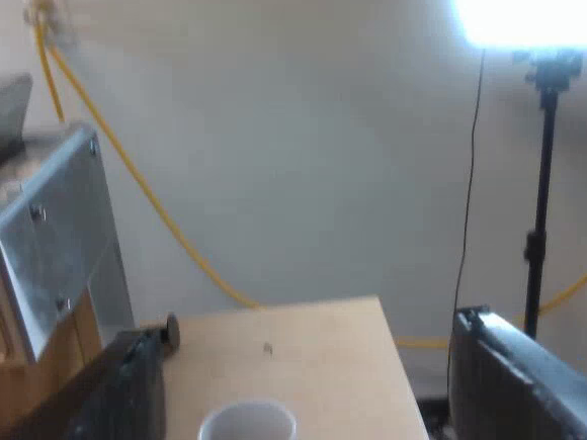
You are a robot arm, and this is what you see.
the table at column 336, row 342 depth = 0.78 metres
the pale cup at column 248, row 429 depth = 0.56 metres
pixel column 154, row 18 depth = 1.22 metres
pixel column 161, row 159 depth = 1.31 metres
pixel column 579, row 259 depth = 1.44 metres
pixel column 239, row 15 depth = 1.22 metres
